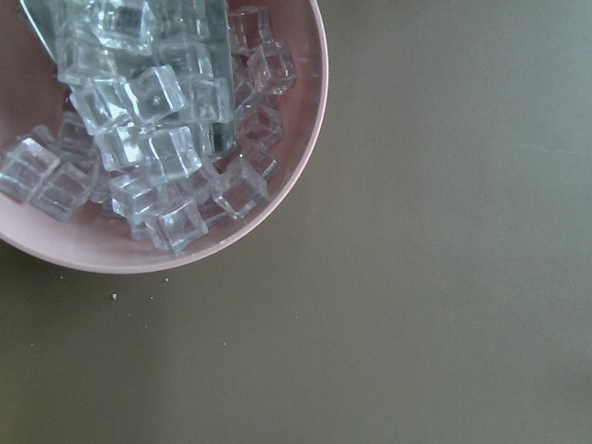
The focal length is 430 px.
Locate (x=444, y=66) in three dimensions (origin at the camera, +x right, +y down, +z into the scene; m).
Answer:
(0.110, -0.116, 0.320)

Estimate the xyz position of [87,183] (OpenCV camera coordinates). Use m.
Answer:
(-0.121, -0.021, 0.246)

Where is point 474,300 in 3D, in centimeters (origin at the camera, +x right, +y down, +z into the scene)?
(13.6, 6.1, 32.8)

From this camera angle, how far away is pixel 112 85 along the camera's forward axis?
21.3 cm

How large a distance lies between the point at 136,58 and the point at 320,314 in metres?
0.21

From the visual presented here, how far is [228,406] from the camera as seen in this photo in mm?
311

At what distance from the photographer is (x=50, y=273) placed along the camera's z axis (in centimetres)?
29.5

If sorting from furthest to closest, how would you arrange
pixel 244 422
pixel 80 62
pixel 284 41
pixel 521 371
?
pixel 521 371 → pixel 244 422 → pixel 284 41 → pixel 80 62

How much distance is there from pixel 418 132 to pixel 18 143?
25.9 centimetres

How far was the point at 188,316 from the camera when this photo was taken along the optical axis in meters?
0.31

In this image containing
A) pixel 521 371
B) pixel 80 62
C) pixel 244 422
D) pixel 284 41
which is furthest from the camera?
pixel 521 371

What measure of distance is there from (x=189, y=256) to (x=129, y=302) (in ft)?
0.38

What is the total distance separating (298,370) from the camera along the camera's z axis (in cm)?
31.6

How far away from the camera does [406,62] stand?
1.041 ft

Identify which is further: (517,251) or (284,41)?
(517,251)

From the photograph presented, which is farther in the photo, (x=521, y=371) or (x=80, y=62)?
(x=521, y=371)

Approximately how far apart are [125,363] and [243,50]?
0.23m

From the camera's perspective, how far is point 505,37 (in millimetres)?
325

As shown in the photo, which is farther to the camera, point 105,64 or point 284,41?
point 284,41

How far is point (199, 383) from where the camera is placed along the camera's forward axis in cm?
30.8

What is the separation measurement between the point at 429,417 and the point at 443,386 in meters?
0.03

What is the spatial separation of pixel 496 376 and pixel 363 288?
4.98 inches

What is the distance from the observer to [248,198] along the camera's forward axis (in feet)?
0.76
